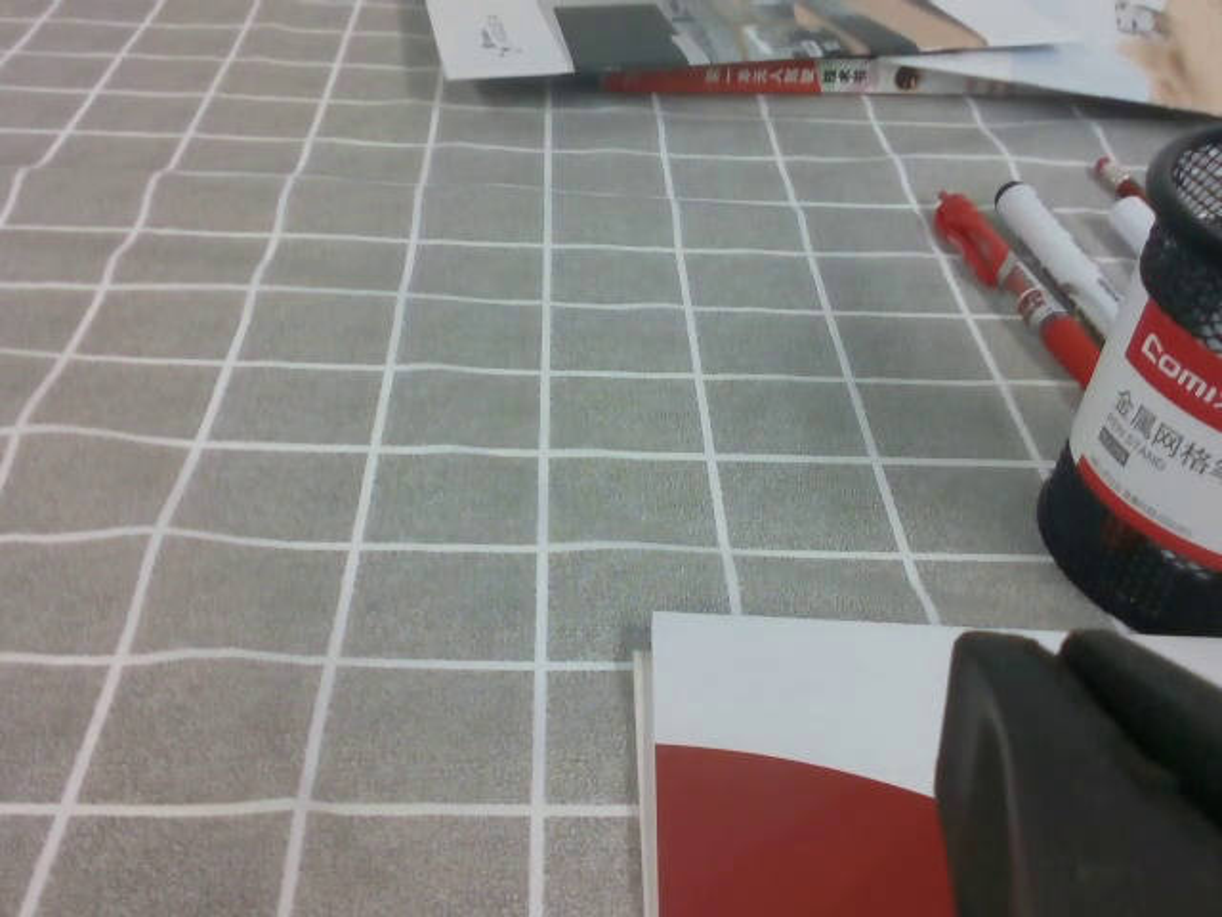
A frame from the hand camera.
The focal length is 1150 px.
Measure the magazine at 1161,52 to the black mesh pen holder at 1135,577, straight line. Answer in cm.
~37.6 cm
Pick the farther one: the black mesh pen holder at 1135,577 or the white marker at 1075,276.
the white marker
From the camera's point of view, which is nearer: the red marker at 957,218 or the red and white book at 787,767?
the red and white book
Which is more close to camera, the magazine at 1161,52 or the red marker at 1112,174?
the red marker
